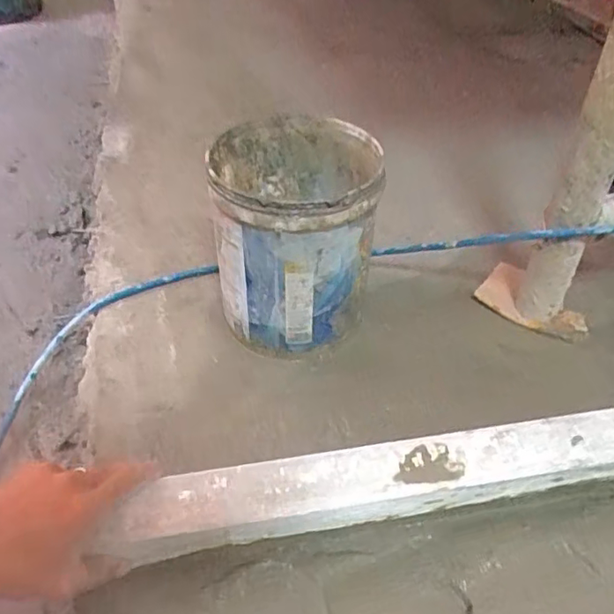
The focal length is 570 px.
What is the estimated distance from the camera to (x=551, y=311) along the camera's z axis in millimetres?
670

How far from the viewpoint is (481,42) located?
1231 millimetres

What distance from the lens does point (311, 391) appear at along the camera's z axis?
60.1cm

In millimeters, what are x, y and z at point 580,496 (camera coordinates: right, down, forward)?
(239, 166, 508)

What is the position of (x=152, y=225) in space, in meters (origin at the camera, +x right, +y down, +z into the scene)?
(-0.223, -0.117, 0.823)

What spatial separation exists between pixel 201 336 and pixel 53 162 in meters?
0.581

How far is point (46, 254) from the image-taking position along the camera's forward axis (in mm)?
848

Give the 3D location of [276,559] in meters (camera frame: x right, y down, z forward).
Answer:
(-0.025, 0.205, 0.466)

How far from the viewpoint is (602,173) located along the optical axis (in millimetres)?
542

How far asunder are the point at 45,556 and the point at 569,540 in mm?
403

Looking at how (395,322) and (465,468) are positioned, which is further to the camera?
(395,322)

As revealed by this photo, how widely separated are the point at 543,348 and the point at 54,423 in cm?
55.2

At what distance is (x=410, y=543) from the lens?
48.3 cm

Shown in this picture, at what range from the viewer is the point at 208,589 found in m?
0.451

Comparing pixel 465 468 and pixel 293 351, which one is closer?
pixel 465 468

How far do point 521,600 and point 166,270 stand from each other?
1.666 ft

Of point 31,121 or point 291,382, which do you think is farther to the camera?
point 31,121

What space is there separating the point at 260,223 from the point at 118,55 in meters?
0.981

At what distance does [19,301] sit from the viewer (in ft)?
2.565

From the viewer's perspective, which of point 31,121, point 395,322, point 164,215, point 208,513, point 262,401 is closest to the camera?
point 208,513

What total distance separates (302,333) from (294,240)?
12.2cm

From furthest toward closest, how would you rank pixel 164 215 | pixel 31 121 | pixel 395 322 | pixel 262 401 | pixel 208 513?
pixel 31 121 > pixel 164 215 > pixel 395 322 > pixel 262 401 > pixel 208 513

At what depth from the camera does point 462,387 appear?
60.1 cm
